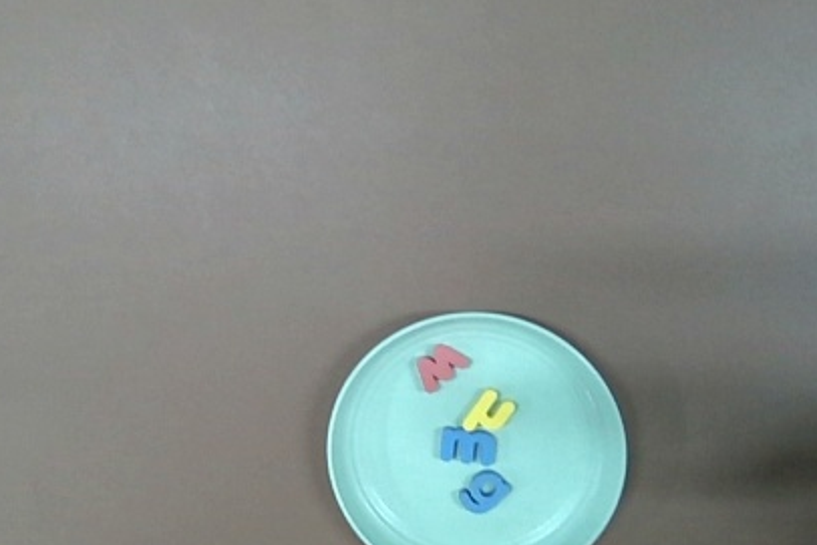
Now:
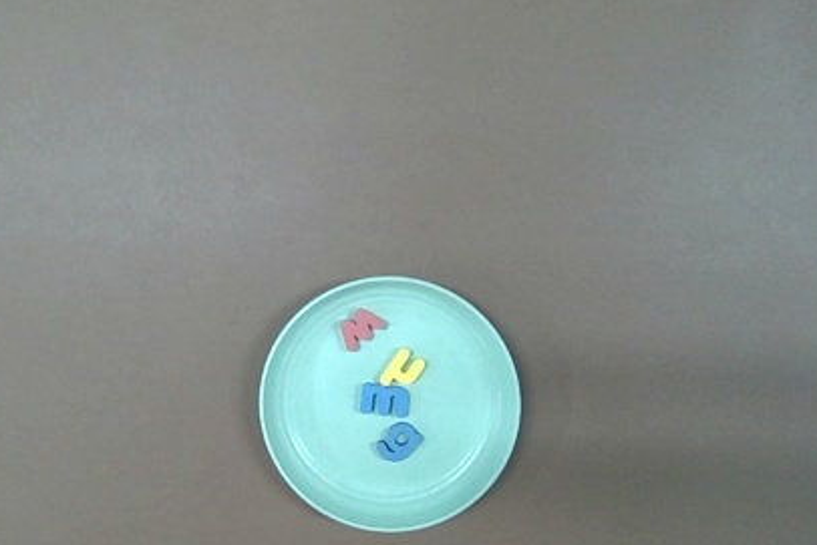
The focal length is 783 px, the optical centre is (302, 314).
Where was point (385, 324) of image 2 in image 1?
[469, 363]
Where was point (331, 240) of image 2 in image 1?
[406, 266]
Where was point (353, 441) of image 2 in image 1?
[431, 489]
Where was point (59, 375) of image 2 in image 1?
[109, 410]
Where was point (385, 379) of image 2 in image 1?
[468, 423]
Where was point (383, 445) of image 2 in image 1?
[465, 495]
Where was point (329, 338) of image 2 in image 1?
[404, 377]
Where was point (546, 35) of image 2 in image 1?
[668, 21]
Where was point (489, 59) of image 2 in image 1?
[597, 52]
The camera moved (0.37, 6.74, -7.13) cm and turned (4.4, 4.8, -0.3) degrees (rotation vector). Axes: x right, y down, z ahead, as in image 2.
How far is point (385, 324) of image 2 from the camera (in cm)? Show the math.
Match in image 1: (469, 363)
Lens distortion: small
Corrected for the turn = (469, 363) rotated by (-4.4, -4.8, 0.3) degrees = (402, 423)
Shift in y = 423 - 324 = 99 px
Pixels from centre = 423 - 314 = 109 px
Depth = (focal length · move down - pixels from centre · move ahead) / shift = (783 · 6.74 - 109 · (-7.13)) / 99 = (5277.42 - (-777.17)) / 99 = 6054.59 / 99 = 61.2 cm
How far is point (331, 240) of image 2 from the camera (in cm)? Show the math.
Match in image 1: (406, 266)
Lens distortion: small
Corrected for the turn = (406, 266) rotated by (-4.4, -4.8, 0.3) degrees = (340, 327)
Shift in y = 327 - 240 = 87 px
Pixels from centre = 327 - 314 = 13 px
Depth = (focal length · move down - pixels from centre · move ahead) / shift = (783 · 6.74 - 13 · (-7.13)) / 87 = (5277.42 - (-92.69)) / 87 = 5370.11 / 87 = 61.7 cm
